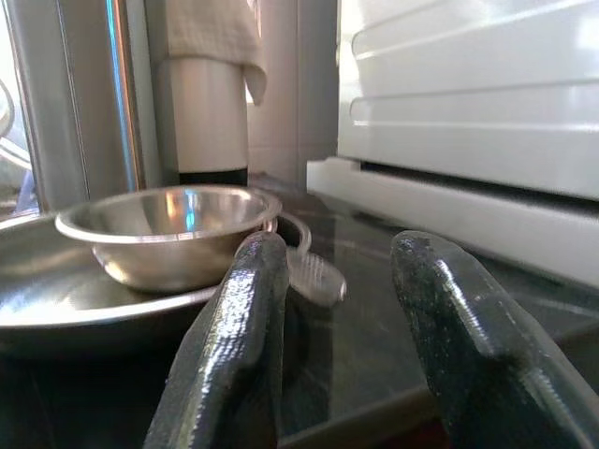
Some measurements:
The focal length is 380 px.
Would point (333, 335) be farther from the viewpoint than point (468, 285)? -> Yes
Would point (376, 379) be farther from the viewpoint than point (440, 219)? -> No
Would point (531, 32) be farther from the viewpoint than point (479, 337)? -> Yes
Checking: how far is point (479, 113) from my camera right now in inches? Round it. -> The z-distance from the camera to point (479, 113) is 13 inches.
